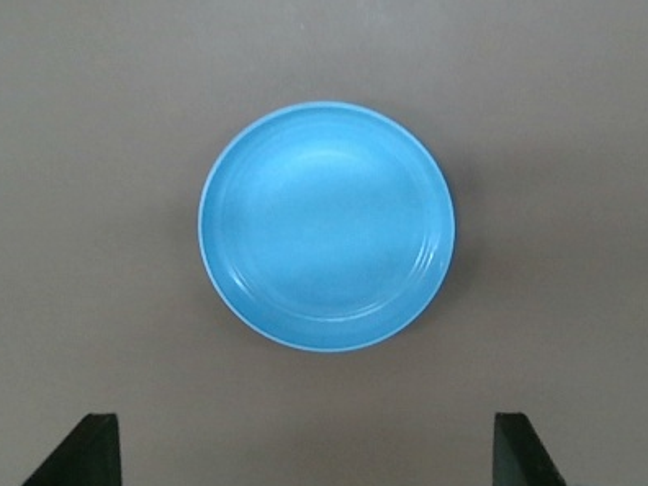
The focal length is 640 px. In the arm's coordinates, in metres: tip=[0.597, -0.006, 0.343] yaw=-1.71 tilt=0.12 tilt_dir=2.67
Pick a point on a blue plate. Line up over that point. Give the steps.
Blue plate: pixel (328, 229)
Where the gripper would land: (351, 181)
Error right in the image ≈ -0.020 m
Error up in the image ≈ -0.039 m
Image right, in the arm's axes = (cos(yaw), sin(yaw)) = (cos(-1.71), sin(-1.71)) = (-0.139, -0.990)
Image up, in the arm's axes = (-sin(yaw), cos(yaw)) = (0.990, -0.139)
Move = error right × image right + error up × image up = -0.020 × (-0.139, -0.990) + (-0.039) × (0.990, -0.139) = (-0.036, 0.025) m
Target = tip + move = (0.597, -0.006) + (-0.036, 0.025) = (0.561, 0.019) m
Length of the move = √((-0.036)² + 0.025²) = 0.044 m
Lined up to begin with (within 0.02 m)? 0.044 ≥ 0.02, so no
